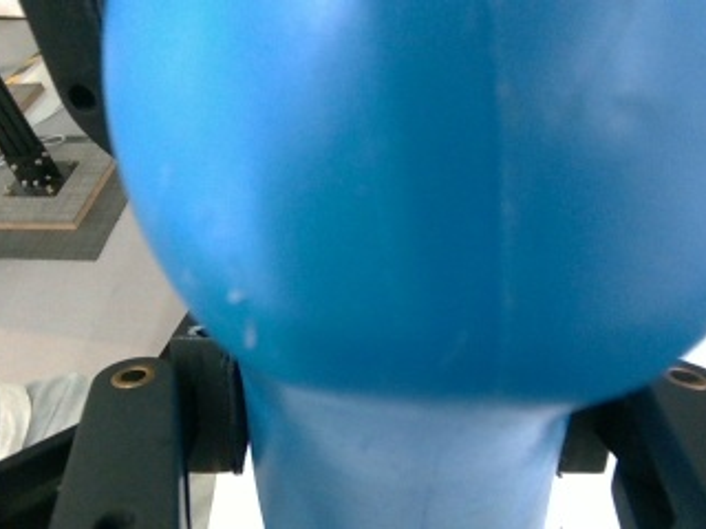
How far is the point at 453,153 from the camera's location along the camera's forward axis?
4.3 cm

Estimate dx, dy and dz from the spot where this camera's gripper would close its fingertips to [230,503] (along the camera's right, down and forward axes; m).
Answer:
(-0.071, 0.124, 0.145)

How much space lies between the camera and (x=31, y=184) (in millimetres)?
1442

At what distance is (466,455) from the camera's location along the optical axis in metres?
0.07

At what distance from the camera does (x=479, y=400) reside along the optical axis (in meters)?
0.06

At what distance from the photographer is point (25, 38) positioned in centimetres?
236.7

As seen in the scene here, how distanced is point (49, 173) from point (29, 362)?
2.178 ft

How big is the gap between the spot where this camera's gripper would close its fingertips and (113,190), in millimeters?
1605

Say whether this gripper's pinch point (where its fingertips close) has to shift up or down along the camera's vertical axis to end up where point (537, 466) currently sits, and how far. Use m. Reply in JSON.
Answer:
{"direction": "down", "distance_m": 0.025}

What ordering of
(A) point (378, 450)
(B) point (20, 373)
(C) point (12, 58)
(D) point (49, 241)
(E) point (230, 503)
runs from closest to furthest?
1. (A) point (378, 450)
2. (E) point (230, 503)
3. (B) point (20, 373)
4. (D) point (49, 241)
5. (C) point (12, 58)

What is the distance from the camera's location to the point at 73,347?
1.11 metres

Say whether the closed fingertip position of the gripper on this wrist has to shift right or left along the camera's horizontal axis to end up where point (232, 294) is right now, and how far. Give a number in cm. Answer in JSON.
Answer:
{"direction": "left", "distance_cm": 1.7}

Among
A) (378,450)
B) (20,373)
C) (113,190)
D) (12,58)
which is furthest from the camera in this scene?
(12,58)

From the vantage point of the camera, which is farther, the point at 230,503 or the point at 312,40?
the point at 230,503

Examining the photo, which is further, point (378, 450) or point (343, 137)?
point (378, 450)

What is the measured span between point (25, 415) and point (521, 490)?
476mm

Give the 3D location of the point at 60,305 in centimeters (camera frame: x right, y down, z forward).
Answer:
(-75.1, 10.5, 119.5)

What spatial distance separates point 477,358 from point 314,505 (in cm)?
4.3

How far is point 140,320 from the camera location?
1155 millimetres

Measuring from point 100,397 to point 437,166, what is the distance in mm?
58

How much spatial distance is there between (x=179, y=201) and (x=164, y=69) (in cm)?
1.3

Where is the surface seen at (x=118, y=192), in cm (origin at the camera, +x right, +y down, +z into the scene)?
(-74.9, -22.8, 149.2)

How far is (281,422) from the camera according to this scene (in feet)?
0.23

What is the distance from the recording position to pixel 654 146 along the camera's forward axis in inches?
1.74

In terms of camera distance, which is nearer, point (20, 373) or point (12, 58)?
point (20, 373)

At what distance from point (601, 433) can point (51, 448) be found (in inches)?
3.43

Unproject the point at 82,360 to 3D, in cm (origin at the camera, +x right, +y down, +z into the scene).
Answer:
(-62.9, 22.4, 108.6)
